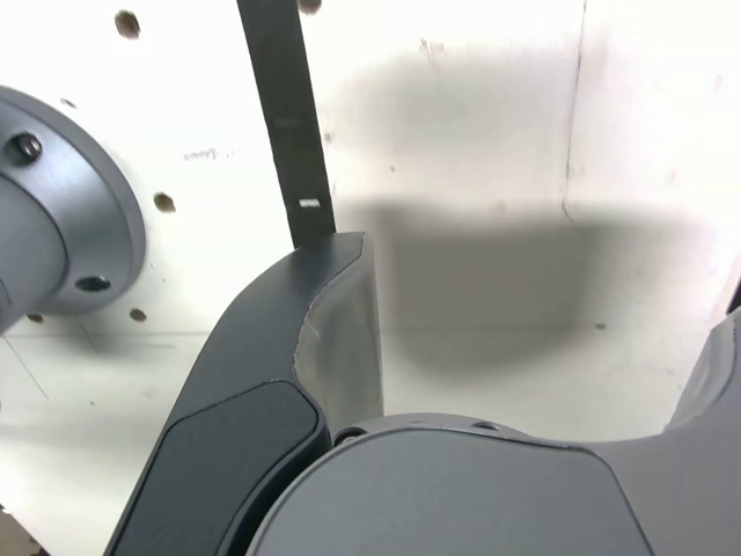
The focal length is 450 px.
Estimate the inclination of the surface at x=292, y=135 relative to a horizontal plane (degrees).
0°
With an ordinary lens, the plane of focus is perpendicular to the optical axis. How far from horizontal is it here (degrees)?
34°
